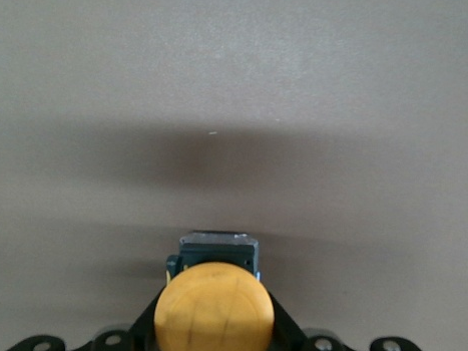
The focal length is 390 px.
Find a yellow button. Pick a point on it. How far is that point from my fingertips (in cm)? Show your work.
Where the fingertips would meet: pixel (220, 310), depth ≈ 16.4 cm
Yellow button: pixel (213, 313), depth ≈ 12.2 cm
Forward = object depth − fingertip depth = 12.2 − 16.4 = -4.2 cm
Right of the fingertips ≈ 0.1 cm
Down from the fingertips ≈ -1.4 cm
Straight-line distance = √(forward² + right² + down²) = √((-4.2)² + 0.1² + (-1.4)²) = 4.4 cm
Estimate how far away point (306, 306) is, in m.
0.21
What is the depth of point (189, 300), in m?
0.12
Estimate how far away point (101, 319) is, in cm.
21.2
